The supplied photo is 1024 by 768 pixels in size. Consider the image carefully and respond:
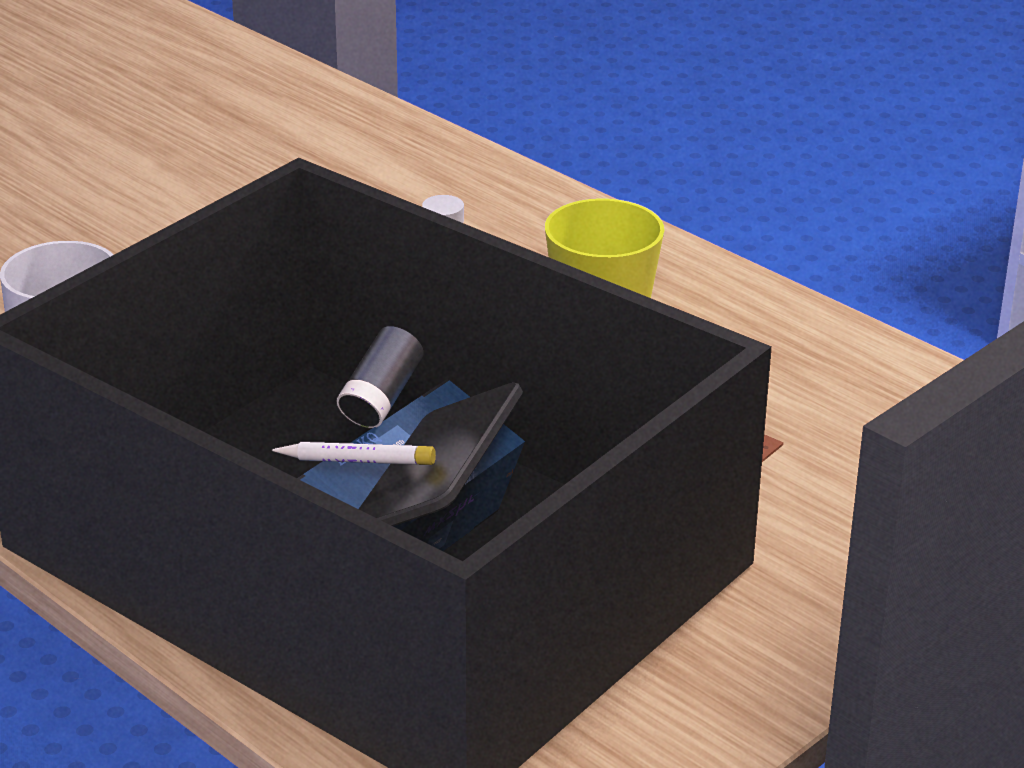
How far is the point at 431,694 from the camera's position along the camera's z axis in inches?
49.83

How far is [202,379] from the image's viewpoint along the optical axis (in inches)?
62.53

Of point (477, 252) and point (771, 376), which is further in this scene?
point (771, 376)

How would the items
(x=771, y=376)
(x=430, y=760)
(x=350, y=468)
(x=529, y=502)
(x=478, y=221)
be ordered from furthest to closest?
(x=478, y=221) → (x=771, y=376) → (x=529, y=502) → (x=350, y=468) → (x=430, y=760)

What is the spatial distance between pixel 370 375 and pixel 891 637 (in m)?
0.607

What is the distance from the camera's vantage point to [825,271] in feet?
10.058

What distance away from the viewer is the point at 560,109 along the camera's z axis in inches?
136.72

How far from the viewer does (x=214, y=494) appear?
1316 millimetres

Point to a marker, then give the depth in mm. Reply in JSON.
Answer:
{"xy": [360, 453], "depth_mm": 1376}

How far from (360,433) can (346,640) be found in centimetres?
33.4

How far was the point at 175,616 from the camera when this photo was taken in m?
1.401

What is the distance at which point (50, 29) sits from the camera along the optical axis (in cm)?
219.5

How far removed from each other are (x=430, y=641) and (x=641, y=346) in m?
0.297

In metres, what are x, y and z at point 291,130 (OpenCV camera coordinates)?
(-0.198, -0.227, 2.018)

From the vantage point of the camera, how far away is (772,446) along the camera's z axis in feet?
5.266

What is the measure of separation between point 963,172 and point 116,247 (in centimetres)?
178.1

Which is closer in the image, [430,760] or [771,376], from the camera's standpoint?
[430,760]

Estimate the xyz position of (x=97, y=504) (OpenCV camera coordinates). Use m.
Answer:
(-0.258, 0.075, 1.402)

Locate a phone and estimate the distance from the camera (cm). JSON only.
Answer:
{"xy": [454, 459], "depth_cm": 136.1}
